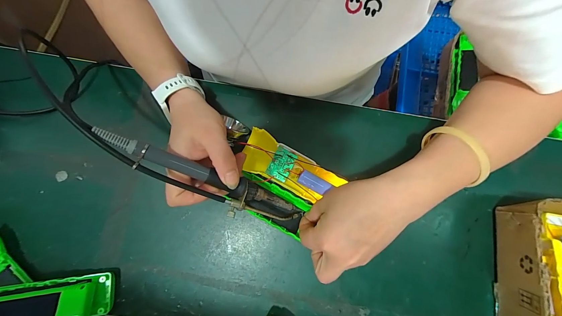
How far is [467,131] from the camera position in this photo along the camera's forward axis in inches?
8.52

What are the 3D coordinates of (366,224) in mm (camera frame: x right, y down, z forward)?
(71, 55, 207)

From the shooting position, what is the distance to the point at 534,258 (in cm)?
23.9

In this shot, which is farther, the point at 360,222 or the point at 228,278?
the point at 228,278

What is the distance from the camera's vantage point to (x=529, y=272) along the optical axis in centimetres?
24.3

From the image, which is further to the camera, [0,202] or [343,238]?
[0,202]

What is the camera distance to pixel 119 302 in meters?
0.288

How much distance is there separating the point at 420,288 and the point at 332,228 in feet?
0.537

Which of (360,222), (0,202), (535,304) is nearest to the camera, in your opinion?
(360,222)

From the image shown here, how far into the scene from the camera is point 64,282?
27.1 cm

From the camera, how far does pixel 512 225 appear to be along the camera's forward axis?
271 millimetres

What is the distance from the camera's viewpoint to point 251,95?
330 mm

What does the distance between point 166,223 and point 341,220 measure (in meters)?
0.211

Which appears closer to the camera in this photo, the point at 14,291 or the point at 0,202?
the point at 14,291

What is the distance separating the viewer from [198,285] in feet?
0.955

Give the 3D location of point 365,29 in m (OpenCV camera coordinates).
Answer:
(0.065, -0.099, 0.192)

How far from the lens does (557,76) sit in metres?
0.196

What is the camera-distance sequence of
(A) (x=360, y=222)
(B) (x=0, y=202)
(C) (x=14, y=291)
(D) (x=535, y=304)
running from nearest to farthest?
(A) (x=360, y=222), (D) (x=535, y=304), (C) (x=14, y=291), (B) (x=0, y=202)

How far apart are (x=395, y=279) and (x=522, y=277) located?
11.8 centimetres

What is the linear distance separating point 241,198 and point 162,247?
0.433ft

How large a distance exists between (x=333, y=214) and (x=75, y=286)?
0.931 feet

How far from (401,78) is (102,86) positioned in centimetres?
53.0

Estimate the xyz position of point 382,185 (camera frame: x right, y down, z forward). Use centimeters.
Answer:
(8.6, 2.4, 21.1)
